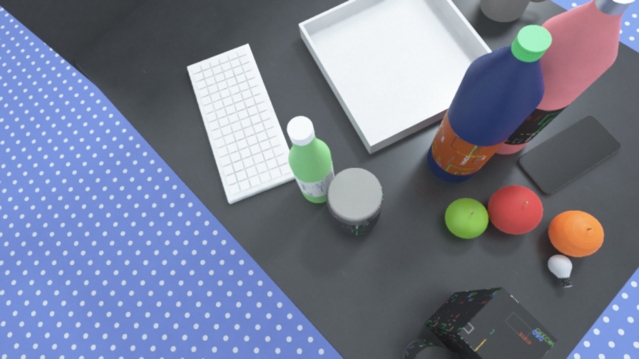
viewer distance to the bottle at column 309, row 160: 486 millimeters.
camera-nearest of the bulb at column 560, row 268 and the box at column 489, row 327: The box.
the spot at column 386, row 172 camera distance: 650 millimeters.
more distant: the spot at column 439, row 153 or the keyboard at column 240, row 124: The keyboard at column 240, row 124.
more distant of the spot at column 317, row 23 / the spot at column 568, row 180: The spot at column 317, row 23.
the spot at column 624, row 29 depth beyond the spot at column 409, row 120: 978 millimeters.
